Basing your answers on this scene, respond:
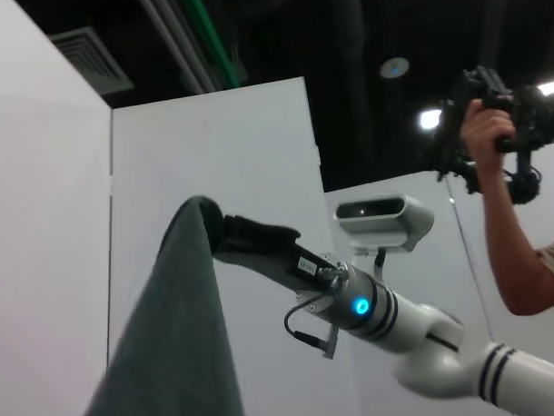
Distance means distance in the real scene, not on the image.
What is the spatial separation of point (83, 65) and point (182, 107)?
6.852 feet

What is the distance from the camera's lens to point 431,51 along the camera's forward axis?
399.1cm

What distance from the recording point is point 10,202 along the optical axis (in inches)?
28.77

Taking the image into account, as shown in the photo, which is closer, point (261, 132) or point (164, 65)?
point (261, 132)

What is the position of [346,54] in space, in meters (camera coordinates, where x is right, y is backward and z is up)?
(0.422, -3.378, 0.937)

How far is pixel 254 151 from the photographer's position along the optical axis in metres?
1.039

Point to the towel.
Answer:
(176, 334)

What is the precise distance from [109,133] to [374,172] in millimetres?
3967

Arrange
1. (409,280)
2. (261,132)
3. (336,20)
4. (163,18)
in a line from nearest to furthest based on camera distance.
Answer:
(261,132)
(409,280)
(163,18)
(336,20)

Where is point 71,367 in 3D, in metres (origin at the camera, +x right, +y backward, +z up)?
(-0.291, -0.790, -0.226)

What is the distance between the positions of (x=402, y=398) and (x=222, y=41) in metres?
2.103

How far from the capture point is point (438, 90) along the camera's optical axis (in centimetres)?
437.1

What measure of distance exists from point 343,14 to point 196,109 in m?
2.200

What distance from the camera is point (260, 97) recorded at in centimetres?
109.2

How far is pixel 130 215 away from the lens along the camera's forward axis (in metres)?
1.005

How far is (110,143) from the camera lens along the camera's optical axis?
3.515 ft

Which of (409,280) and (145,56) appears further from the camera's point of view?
(145,56)

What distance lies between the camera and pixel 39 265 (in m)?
0.766
